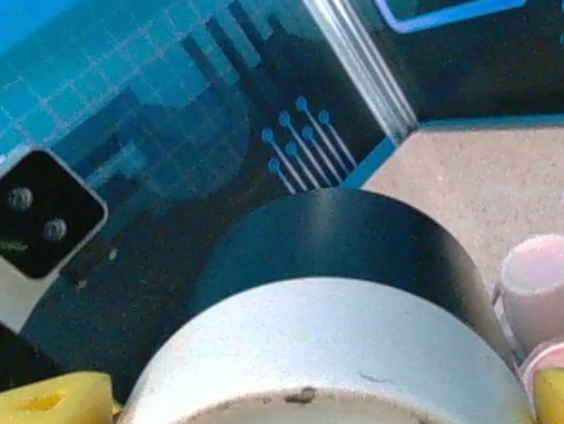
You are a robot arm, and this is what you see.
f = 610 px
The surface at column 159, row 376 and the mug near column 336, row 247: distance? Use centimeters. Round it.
4 cm

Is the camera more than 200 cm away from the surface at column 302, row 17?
no

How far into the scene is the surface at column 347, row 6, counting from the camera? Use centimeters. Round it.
84 cm

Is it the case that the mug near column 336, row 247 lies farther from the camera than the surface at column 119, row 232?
no

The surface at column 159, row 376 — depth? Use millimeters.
85 mm

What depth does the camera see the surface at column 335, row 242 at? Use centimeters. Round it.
10 cm

